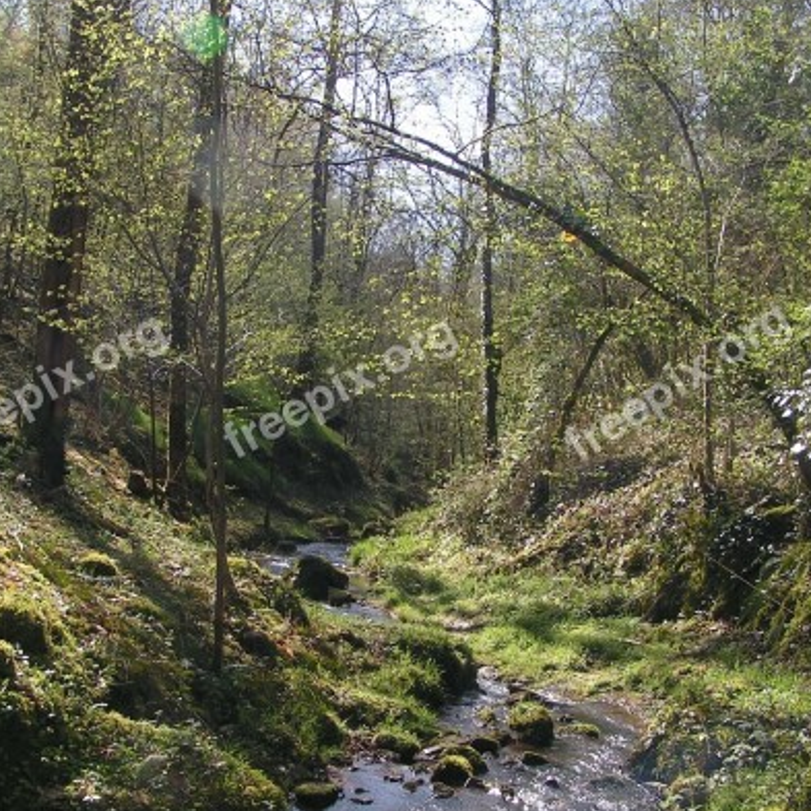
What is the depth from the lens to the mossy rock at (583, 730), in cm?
989.1
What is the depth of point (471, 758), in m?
8.953
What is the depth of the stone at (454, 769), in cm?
858.6
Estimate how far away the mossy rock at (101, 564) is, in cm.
958.6
